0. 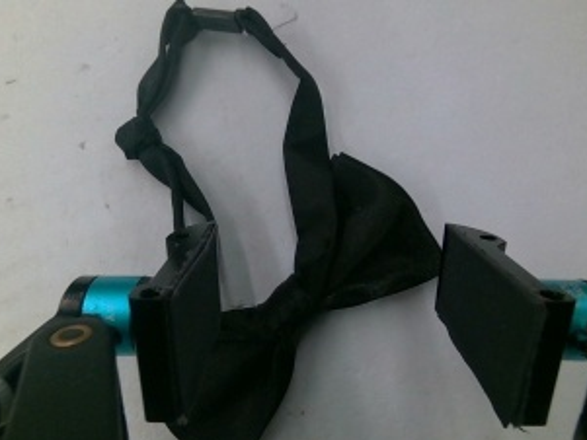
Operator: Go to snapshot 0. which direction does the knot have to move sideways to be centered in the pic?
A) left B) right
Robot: B) right
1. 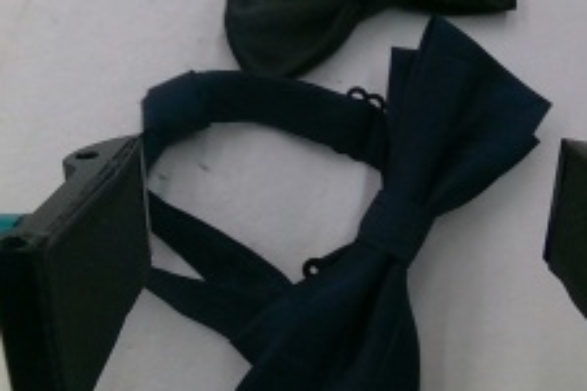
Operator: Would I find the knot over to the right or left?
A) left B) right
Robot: B) right
